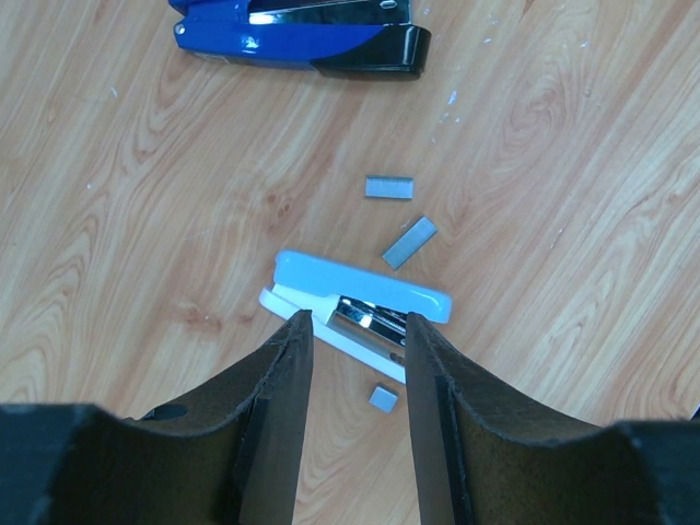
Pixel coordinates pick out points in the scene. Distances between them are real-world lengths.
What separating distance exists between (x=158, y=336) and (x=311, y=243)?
0.121 m

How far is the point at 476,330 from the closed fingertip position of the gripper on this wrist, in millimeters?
152

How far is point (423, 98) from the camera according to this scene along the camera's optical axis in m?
0.282

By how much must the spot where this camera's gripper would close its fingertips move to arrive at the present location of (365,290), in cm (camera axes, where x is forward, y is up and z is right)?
(11.2, 0.3, 0.7)

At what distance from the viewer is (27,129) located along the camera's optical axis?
0.325 m

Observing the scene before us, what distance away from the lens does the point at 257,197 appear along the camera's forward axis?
30.1 centimetres

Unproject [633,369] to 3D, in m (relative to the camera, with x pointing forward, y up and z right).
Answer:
(0.267, -0.062, 0.164)

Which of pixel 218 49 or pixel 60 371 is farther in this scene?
pixel 60 371

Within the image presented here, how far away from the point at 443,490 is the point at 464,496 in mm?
13

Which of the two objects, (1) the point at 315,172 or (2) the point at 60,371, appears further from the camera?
(2) the point at 60,371

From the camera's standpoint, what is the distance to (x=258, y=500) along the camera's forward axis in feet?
0.229

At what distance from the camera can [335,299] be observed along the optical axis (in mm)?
266

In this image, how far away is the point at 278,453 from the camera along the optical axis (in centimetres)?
8.4

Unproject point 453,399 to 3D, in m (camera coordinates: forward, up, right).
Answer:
(0.082, -0.024, 0.018)

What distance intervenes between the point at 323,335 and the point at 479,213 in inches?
4.56

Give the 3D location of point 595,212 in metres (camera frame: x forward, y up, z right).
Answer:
(0.268, 0.029, 0.142)

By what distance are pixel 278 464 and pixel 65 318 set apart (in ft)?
0.992

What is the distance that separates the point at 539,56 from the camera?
0.270 meters

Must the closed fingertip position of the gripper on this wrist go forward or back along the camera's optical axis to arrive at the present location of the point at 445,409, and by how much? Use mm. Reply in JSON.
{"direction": "back", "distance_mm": 70}

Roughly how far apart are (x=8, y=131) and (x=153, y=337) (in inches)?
6.87

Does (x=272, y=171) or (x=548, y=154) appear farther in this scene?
(x=272, y=171)

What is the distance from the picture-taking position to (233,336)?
0.306 meters

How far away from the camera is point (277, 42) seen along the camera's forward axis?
0.268 meters

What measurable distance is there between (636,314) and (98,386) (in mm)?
345

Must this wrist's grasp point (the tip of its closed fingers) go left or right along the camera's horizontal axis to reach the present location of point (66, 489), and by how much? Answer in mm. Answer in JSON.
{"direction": "left", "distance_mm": 21}
